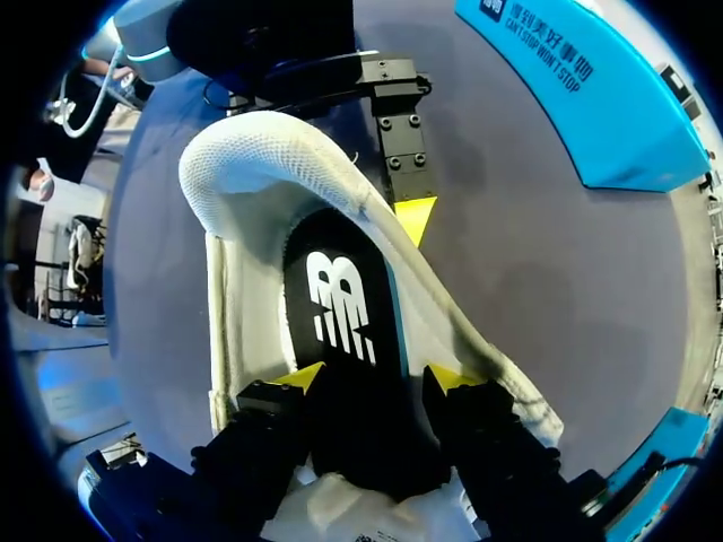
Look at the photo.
Query: Distance of the black insole at (345, 304) from camera < 7.9 cm? Write 1 for yes and 0 for no.
Result: 0
Query: How much extra distance from the camera does point (493, 302) have compared with point (452, 315) in cm? Tell me briefly.
Result: Approximately 5.3 cm.
Query: Is point (310, 94) nearer to the point the photo was taken from than point (528, 304)? Write 1 for yes and 0 for no.
Result: 1
Query: Give me the depth of point (180, 288). Answer in cm. Tell me briefly.
Result: 16.3 cm.
Query: camera to point (470, 136) distance pls
Answer in cm. Tell me briefly.
Result: Depth: 16.0 cm.
Query: Distance of point (423, 110) from the lens in cm? Tell me briefly.
Result: That's 16.4 cm.
Query: Can you measure point (452, 315) to the black insole at (345, 304) in cm? Tell me briefly.
Result: That's roughly 5.4 cm.
Query: how far point (528, 304) from point (470, 136)
Answer in cm. Tell me briefly.
Result: Estimated: 14.0 cm.
